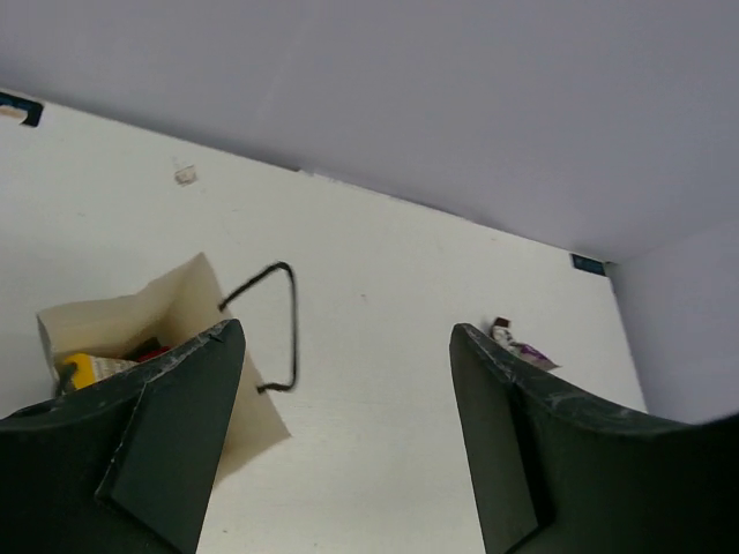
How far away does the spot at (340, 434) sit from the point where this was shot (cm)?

51.7 cm.

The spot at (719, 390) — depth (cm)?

77.8 cm.

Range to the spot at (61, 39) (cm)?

43.3 cm.

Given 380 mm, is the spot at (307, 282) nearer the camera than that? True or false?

False.

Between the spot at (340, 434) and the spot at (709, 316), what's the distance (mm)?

724 mm.

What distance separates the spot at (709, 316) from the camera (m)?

0.809 m.

